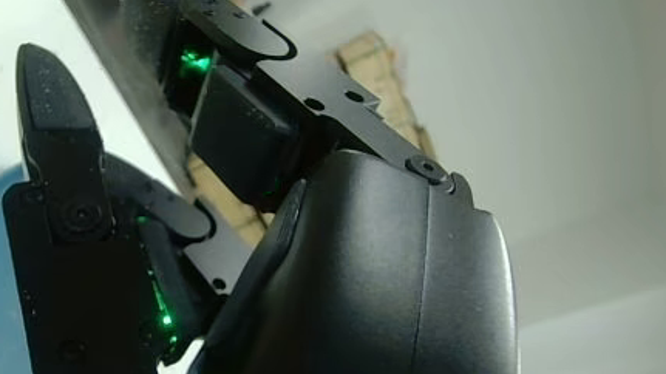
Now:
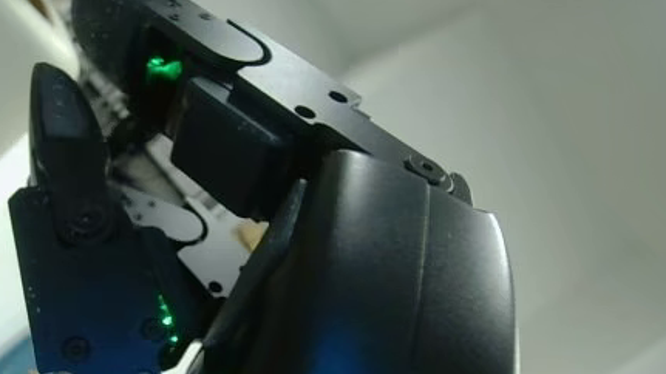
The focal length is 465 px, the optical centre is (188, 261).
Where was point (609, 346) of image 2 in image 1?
[593, 283]
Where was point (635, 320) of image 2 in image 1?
[629, 264]
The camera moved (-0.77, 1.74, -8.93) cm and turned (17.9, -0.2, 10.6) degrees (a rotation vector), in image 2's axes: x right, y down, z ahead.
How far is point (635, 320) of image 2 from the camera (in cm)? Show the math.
Same point in image 1: (629, 264)
Lens distortion: too large to triangulate
Depth by eye ≈ 298.2 cm
